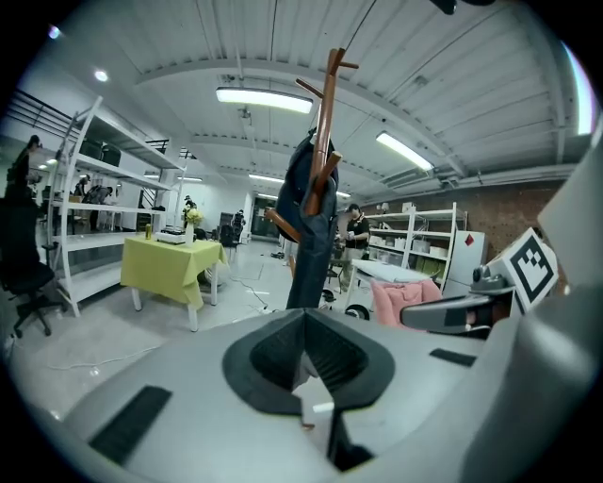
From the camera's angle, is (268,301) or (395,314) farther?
(268,301)

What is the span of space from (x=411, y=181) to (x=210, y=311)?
4.333 m

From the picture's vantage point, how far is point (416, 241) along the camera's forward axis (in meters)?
2.603

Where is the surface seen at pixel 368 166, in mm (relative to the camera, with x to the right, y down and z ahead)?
(1617, -1817, 3074)

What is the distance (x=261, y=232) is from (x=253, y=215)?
0.709 meters

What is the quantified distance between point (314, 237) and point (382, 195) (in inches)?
189.80

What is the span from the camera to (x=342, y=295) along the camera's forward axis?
231.6cm

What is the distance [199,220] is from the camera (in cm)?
103.2

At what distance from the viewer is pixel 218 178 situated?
424.4 cm

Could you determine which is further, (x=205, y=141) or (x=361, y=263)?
(x=205, y=141)

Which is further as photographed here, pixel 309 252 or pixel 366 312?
pixel 366 312

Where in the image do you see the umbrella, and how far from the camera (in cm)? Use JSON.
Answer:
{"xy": [309, 226], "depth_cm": 24.5}

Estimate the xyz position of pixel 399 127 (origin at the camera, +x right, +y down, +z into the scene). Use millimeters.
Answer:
(1502, -1747, 1597)

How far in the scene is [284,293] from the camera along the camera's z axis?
2.130m

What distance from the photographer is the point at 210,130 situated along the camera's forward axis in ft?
7.476

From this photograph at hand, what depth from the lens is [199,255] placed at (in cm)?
100.1

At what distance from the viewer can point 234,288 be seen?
1961mm

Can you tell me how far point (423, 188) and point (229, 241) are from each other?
497.5cm
